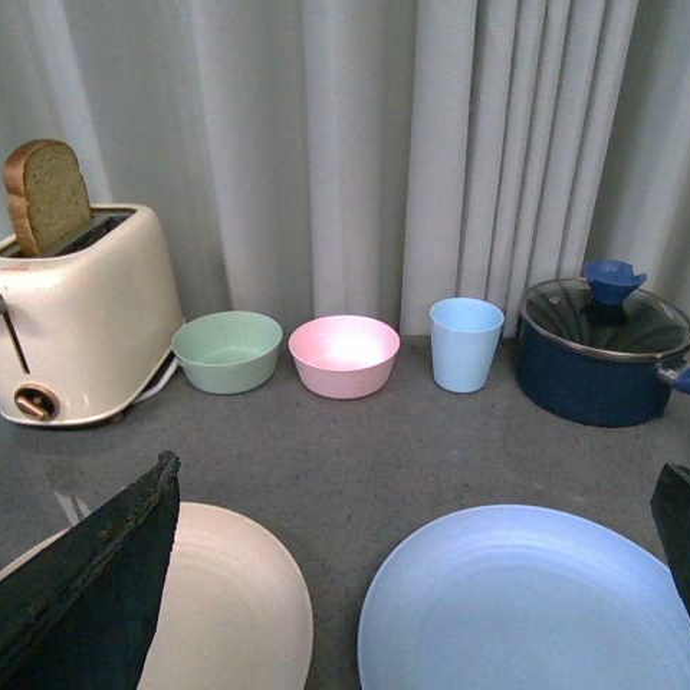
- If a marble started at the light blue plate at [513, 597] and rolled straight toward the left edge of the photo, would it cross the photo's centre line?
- yes
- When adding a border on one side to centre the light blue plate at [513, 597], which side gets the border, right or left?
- right
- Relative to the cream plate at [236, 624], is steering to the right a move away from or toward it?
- away from
